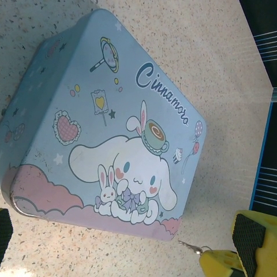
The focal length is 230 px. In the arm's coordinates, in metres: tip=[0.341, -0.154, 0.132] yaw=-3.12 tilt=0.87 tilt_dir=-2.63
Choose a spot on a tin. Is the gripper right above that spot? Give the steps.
Tin: pixel (105, 133)
Going straight down, the gripper lands at: (60, 193)
Offset right in the picture ≈ 0.034 m
Offset up in the picture ≈ 0.032 m
Picture right, in the arm's axes = (cos(yaw), sin(yaw)) = (cos(-3.12), sin(-3.12)) = (-1.000, -0.022)
Picture up, in the arm's axes = (-sin(yaw), cos(yaw)) = (0.022, -1.000)
Move = offset right * picture right + offset up * picture up = 0.034 * (-1.000, -0.022) + 0.032 * (0.022, -1.000) = (-0.033, -0.033) m
New position = tip + move = (0.341, -0.154) + (-0.033, -0.033) = (0.308, -0.187) m
Length of the move = sqrt((-0.033)^2 + (-0.033)^2) = 0.047 m
Lined up (within 0.02 m)? 0.047 >= 0.02, so no
